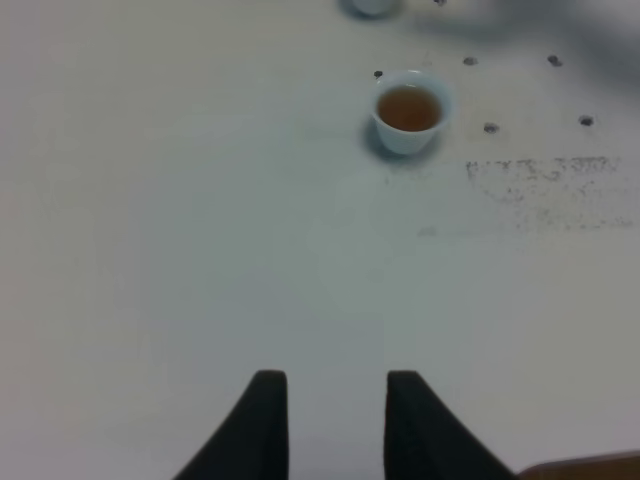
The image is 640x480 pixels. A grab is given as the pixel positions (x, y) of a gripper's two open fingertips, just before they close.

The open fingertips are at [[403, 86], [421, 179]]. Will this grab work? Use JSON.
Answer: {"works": true}

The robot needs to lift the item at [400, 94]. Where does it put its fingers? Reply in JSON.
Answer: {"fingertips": [[351, 121], [461, 140]]}

